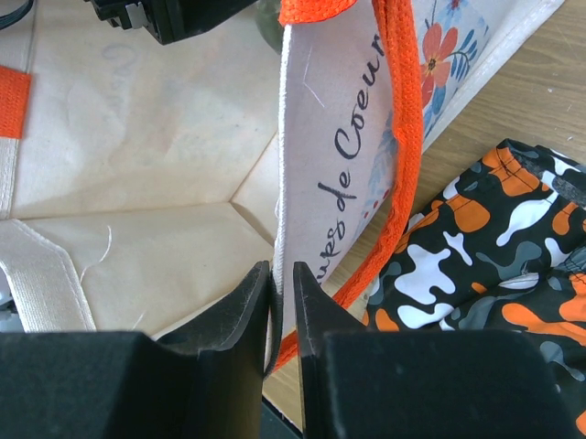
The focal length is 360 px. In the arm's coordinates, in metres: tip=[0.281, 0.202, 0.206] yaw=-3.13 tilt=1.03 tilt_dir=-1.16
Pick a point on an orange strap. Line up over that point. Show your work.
Orange strap: pixel (15, 82)
Spot straight below the gripper: (400, 251)
Error right in the image ≈ -0.156 m
Error up in the image ≈ 0.103 m
Image right, in the arm's axes = (cos(yaw), sin(yaw)) = (cos(-3.13), sin(-3.13)) = (-1.000, -0.012)
Image up, in the arm's axes = (-sin(yaw), cos(yaw)) = (0.012, -1.000)
Move = error right · image right + error up · image up = -0.156 · (-1.000, -0.012) + 0.103 · (0.012, -1.000) = (0.157, -0.101) m
New position = tip + move = (0.281, 0.202) + (0.157, -0.101) = (0.438, 0.101) m
Distance to move = √(0.157² + (-0.101)²) = 0.187 m
Lined up already (within 0.02 m)? 0.187 ≥ 0.02, so no
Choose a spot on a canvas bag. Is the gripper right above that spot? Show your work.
Canvas bag: pixel (149, 168)
Spot straight below the gripper: (400, 251)
Error right in the image ≈ -0.176 m
Error up in the image ≈ 0.070 m
Image right, in the arm's axes = (cos(yaw), sin(yaw)) = (cos(-3.13), sin(-3.13)) = (-1.000, -0.012)
Image up, in the arm's axes = (-sin(yaw), cos(yaw)) = (0.012, -1.000)
Move = error right · image right + error up · image up = -0.176 · (-1.000, -0.012) + 0.070 · (0.012, -1.000) = (0.177, -0.068) m
New position = tip + move = (0.281, 0.202) + (0.177, -0.068) = (0.458, 0.134) m
Distance to move = √(0.177² + (-0.068)²) = 0.190 m
Lined up (within 0.02 m)? 0.190 ≥ 0.02, so no
